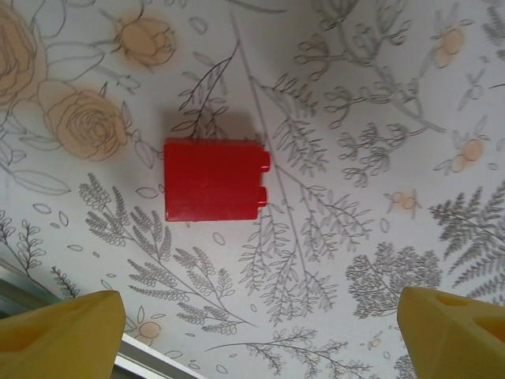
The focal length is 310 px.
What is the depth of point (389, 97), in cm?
14.2
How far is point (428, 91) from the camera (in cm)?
14.6
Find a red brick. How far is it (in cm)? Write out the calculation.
Pixel: (214, 180)
Endpoints: (164, 180), (261, 180)
Apparent size = 261 - 164 = 97 px
Actual size ~ 3.9 cm
Depth = focal length * actual size / apparent size = 310 * 3.9 / 97 = 12.5 cm
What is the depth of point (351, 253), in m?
0.17
